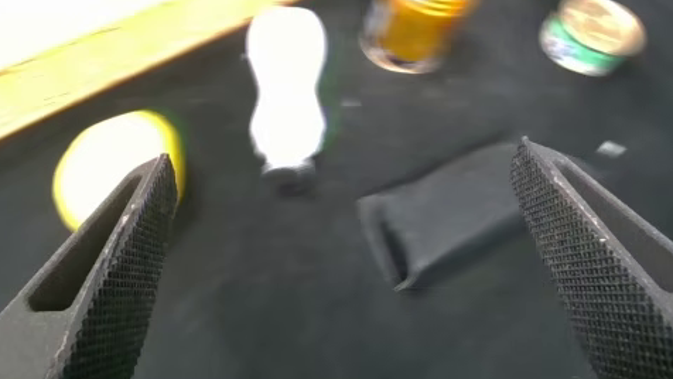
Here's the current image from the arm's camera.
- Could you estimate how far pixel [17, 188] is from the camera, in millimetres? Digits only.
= 297
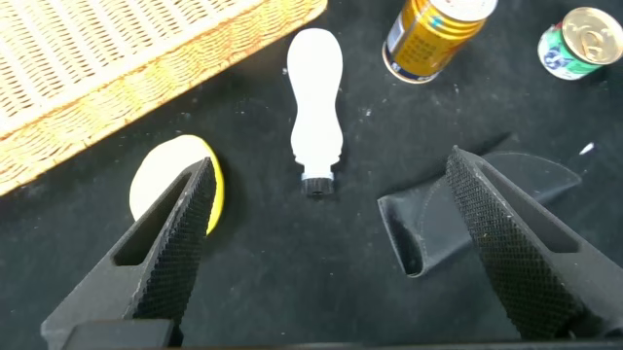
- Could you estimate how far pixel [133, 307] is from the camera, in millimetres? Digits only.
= 63
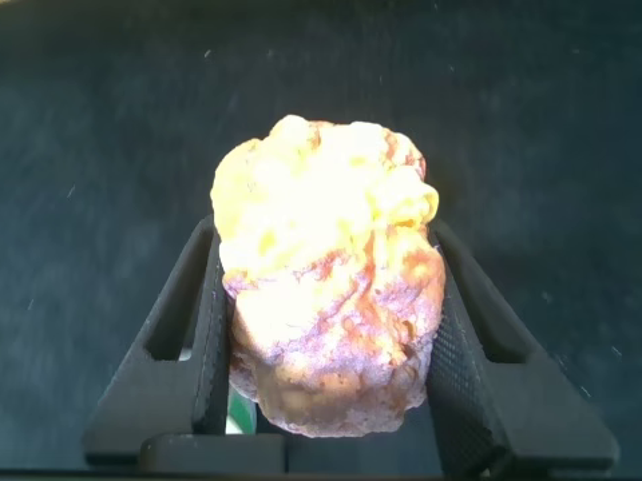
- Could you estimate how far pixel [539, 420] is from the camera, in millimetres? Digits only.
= 72
